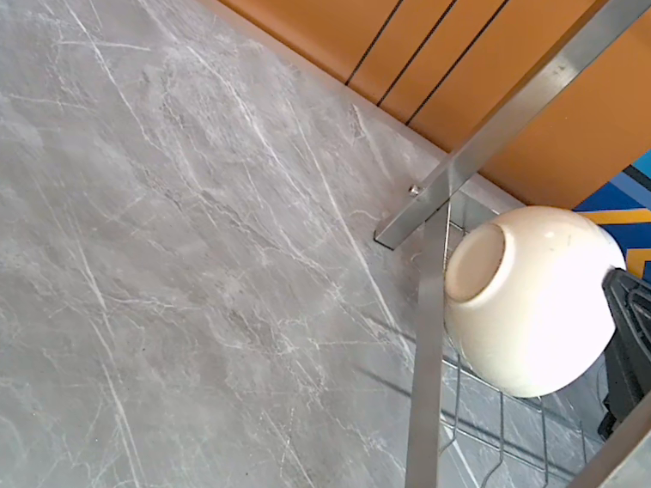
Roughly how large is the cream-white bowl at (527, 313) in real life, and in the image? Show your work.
True size ≈ 9.6 cm
Edges: (445, 287), (610, 314)
Apparent size = sqrt((610 - 445)^2 + (314 - 287)^2) = 167 px
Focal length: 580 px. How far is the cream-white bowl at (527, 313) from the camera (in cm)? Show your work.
Distance = focal length * true size / apparent size = 580 * 9.6 / 167 = 33.3 cm
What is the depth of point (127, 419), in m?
0.30
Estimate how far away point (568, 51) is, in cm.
31.4
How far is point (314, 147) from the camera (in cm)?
47.4
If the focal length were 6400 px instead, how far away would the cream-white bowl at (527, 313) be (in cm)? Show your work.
Distance = focal length * true size / apparent size = 6400 * 9.6 / 167 = 367.9 cm
